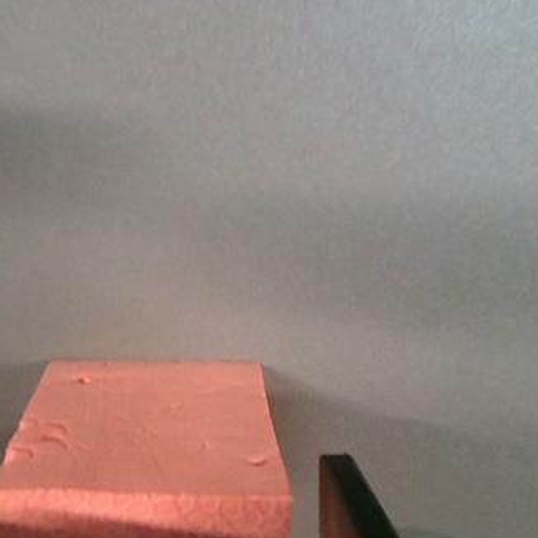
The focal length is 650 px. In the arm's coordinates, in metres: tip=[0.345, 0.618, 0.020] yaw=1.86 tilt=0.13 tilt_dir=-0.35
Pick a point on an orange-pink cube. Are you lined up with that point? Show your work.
Orange-pink cube: at (138, 487)
Spot straight below the gripper: (132, 465)
Error right in the picture: about 0.006 m
Error up in the picture: about 0.018 m, ignoring height (the point only appears below the landing spot because of the viewpoint)
Picture right, in the arm's axes = (cos(yaw), sin(yaw)) = (cos(1.86), sin(1.86)) = (-0.285, 0.958)
Picture up, in the arm's axes = (-sin(yaw), cos(yaw)) = (-0.958, -0.285)
Move = error right * picture right + error up * picture up = 0.006 * (-0.285, 0.958) + 0.018 * (-0.958, -0.285) = (-0.019, 0.001) m
New position = tip + move = (0.345, 0.618) + (-0.019, 0.001) = (0.326, 0.619) m
Length of the move = sqrt((-0.019)^2 + 0.001^2) = 0.019 m
Lined up (within 0.02 m)? 0.019 < 0.02, so yes
